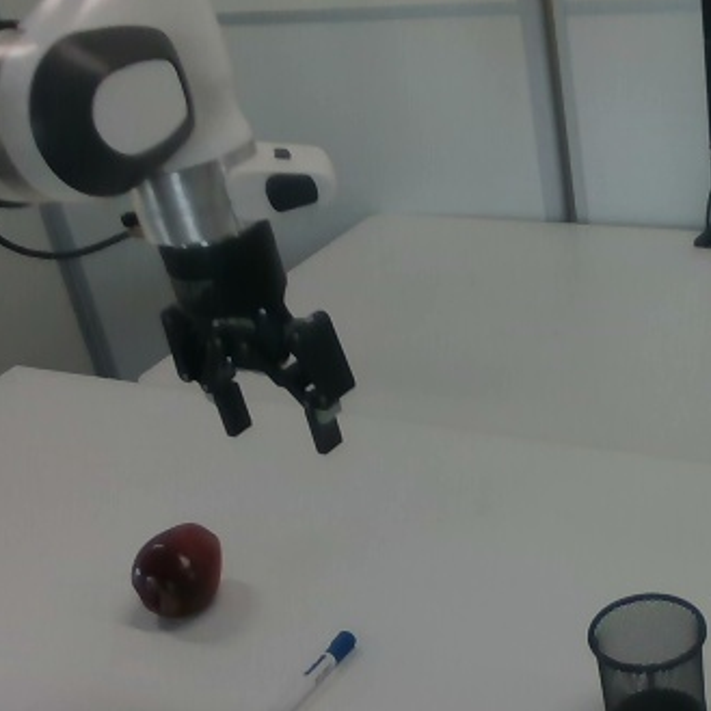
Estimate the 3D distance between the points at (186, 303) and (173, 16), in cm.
18.7
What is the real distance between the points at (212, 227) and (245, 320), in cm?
7.9
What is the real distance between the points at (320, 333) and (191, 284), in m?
0.090
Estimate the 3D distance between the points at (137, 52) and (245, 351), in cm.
22.0
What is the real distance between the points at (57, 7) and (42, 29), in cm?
1.6
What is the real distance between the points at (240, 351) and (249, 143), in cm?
14.2
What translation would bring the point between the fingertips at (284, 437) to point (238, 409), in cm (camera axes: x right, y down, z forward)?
-3.7, -2.2, 1.7
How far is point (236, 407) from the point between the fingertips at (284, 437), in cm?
4.7
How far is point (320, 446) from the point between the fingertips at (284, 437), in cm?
5.0
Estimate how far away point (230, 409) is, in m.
0.979
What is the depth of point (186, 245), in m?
0.860
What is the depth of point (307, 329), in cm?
87.6
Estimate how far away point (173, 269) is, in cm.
87.0
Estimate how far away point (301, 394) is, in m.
0.909
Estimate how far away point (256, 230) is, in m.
0.881
